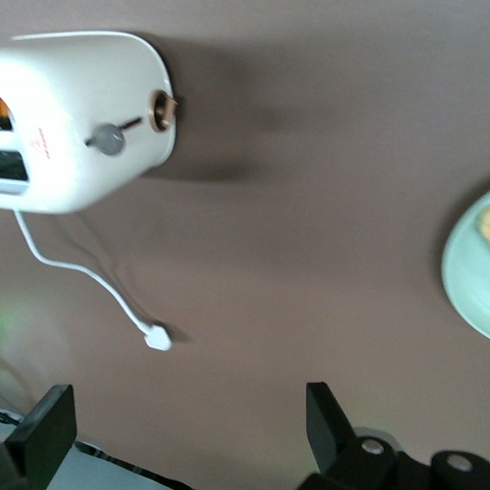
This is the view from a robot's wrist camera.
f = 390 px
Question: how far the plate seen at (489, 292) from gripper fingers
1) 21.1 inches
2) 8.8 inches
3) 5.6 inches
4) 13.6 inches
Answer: 4)

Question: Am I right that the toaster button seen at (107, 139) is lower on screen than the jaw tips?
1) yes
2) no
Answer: 2)

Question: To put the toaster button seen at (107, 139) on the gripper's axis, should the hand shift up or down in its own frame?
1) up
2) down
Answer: 1)

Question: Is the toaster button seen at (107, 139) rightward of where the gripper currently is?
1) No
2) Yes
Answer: 1)

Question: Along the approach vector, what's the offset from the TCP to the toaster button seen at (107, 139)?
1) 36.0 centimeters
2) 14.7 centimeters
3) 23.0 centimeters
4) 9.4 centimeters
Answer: 2)

